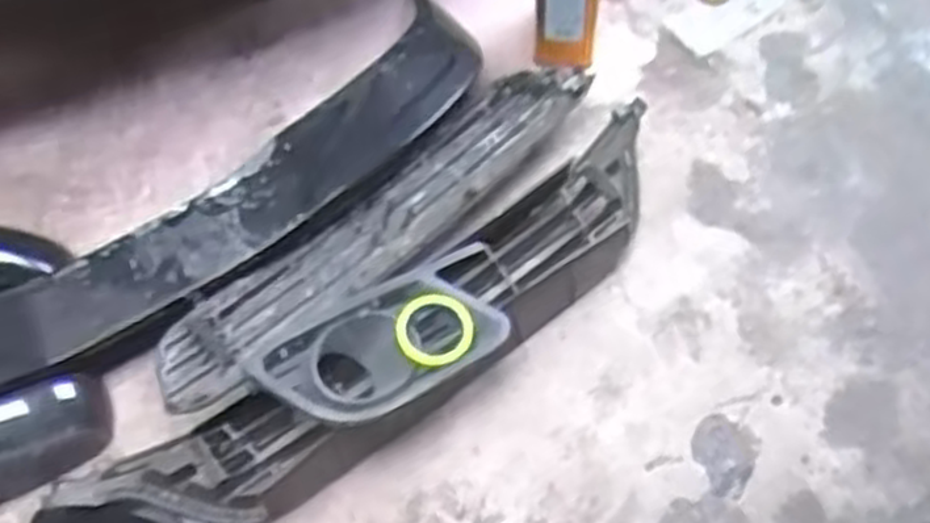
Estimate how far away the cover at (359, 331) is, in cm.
128.4
